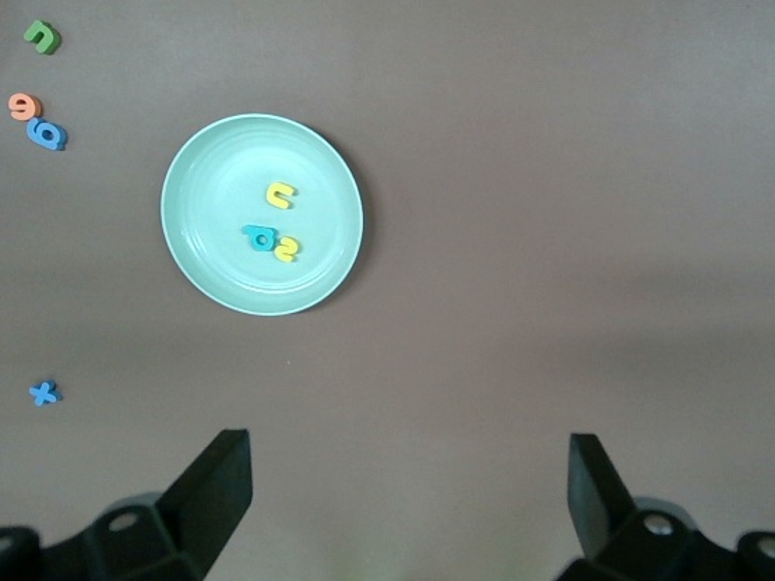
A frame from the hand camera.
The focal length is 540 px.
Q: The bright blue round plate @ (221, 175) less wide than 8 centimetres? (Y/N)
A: N
